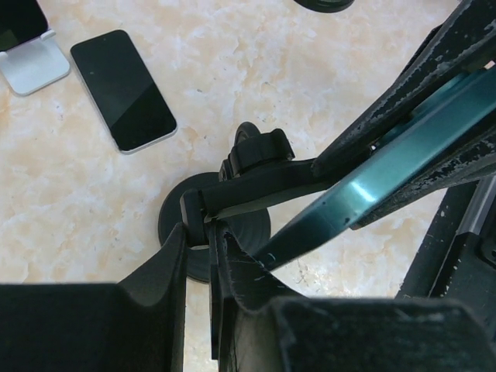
The phone @ (138, 118) measures 6.9 cm across.
